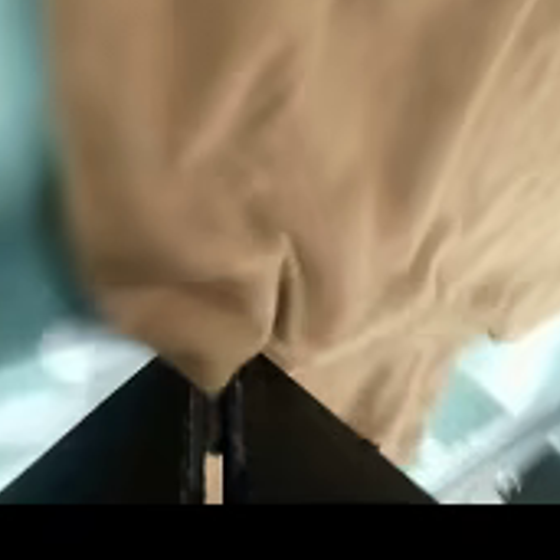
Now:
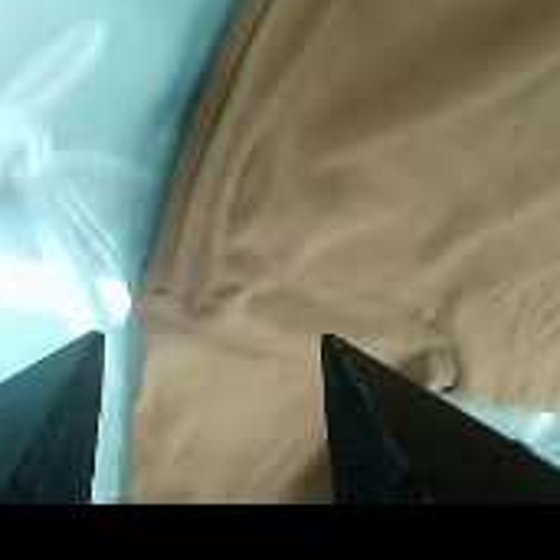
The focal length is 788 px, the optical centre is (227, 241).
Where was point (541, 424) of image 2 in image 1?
[545, 369]
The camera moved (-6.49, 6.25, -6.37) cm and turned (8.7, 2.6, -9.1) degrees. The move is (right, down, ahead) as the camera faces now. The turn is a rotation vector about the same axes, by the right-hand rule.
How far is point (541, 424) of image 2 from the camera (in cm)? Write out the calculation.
Same point in image 1: (545, 369)
Lens distortion: small
Without the rotation = (545, 369) rotated by (-8.7, -2.6, 9.1) degrees = (482, 540)
Shift in y = 540 - 424 = 116 px
Pixels from centre = 540 - 241 = 299 px
Depth = (focal length * move down - pixels from centre * move ahead) / shift = (788 * 6.25 - 299 * (-6.37)) / 116 = (4925 - (-1904.63)) / 116 = 6829.63 / 116 = 58.9 cm
